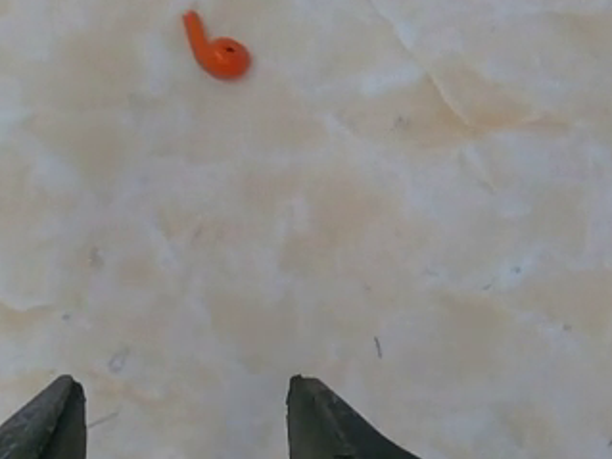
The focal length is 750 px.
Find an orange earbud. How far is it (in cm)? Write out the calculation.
Pixel: (225, 60)
Edges: (186, 32), (245, 72)
Apparent size = sqrt((245 - 186)^2 + (72 - 32)^2) = 71 px
Physical size ≈ 2.8 cm
Distance = focal length * physical size / apparent size = 750 * 2.8 / 71 = 29.6 cm
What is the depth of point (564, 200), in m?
0.27
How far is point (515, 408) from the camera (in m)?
0.26
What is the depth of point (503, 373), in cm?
25.9
